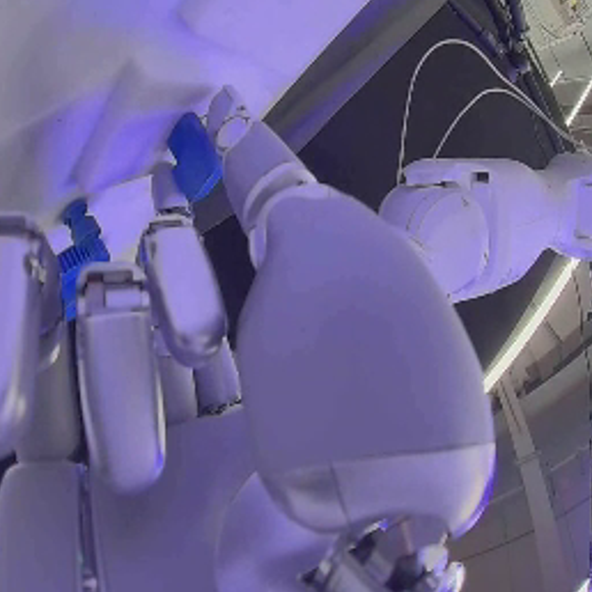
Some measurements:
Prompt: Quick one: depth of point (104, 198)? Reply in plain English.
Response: Maybe 13.5cm.

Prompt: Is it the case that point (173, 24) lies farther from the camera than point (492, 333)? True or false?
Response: false

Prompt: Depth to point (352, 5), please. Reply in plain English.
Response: Close to 16.1cm.

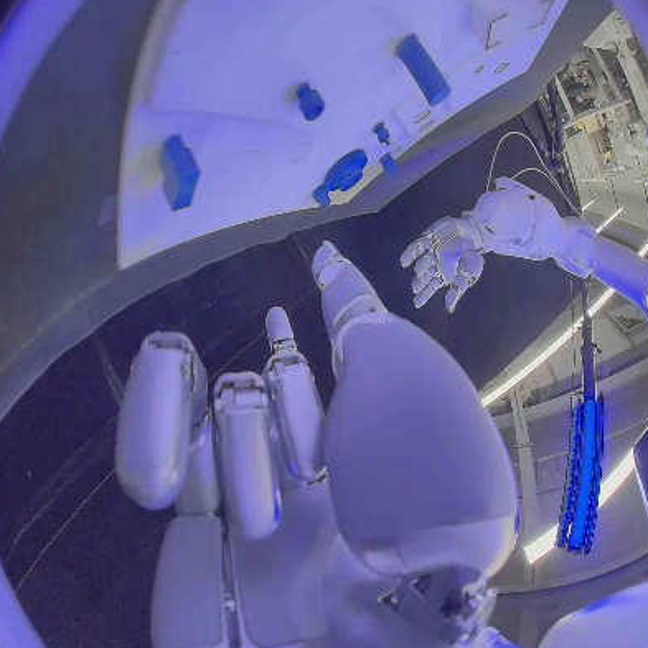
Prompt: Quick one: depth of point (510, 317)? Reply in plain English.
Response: Maybe 103.3cm.

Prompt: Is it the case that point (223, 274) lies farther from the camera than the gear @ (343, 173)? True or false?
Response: true

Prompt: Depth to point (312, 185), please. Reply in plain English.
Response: Close to 26.4cm.

